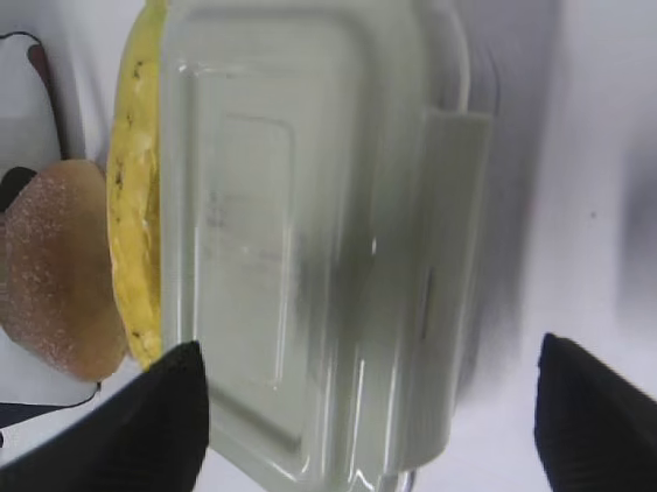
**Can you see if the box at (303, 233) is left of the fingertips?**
yep

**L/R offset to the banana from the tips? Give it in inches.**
left: 4 inches

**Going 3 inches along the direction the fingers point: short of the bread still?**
yep

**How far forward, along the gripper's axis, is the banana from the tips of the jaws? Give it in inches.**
5 inches

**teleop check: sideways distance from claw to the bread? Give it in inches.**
left: 6 inches

